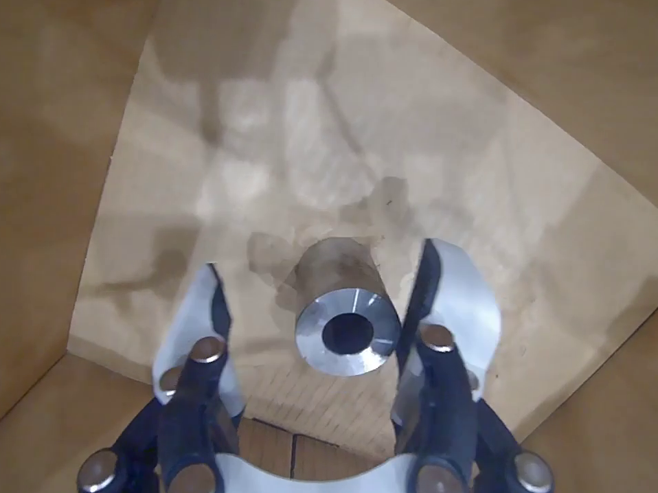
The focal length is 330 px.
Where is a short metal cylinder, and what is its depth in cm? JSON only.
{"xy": [347, 334], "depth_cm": 11.5}
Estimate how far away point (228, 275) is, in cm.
16.8
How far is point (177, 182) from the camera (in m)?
0.15
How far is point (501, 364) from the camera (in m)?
0.20
